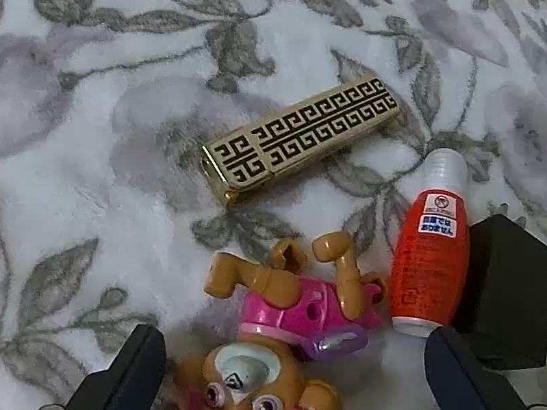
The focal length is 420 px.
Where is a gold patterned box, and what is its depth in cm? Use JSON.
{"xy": [250, 157], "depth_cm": 13.5}
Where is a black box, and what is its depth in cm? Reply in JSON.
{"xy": [504, 309], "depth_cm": 13.3}
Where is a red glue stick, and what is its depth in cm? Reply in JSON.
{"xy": [432, 247], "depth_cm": 14.2}
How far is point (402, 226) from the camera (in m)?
0.155
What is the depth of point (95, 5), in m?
0.149
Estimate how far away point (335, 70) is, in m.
0.173
